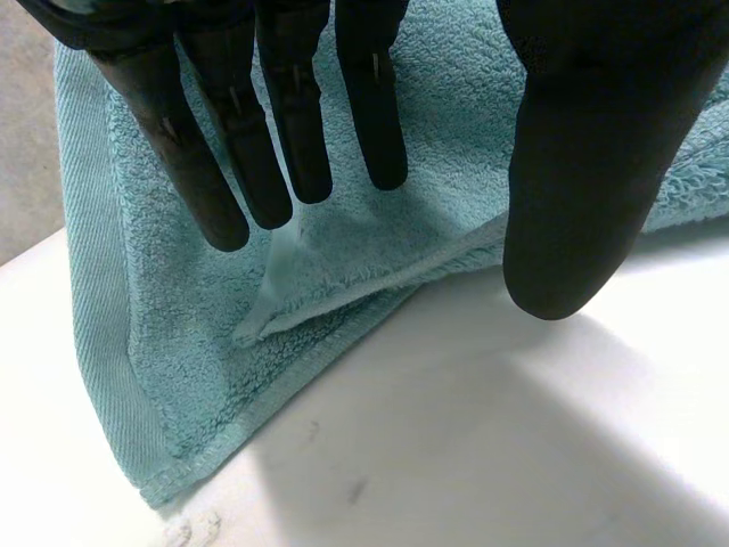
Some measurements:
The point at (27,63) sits 49.9 cm from the camera.
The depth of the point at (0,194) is 53.0 cm.
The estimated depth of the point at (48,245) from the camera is 52.9 cm.
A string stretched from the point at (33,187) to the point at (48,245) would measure 7.8 cm.
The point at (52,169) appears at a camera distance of 54.5 cm.
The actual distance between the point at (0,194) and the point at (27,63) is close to 15.6 cm.
